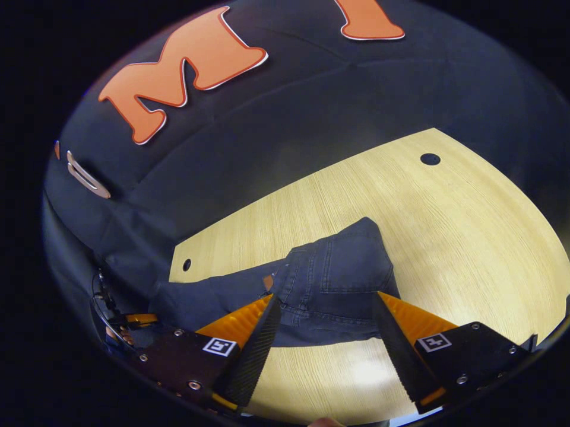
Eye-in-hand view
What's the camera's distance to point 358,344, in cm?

Around 22.8cm

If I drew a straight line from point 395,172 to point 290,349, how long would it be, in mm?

Around 516mm

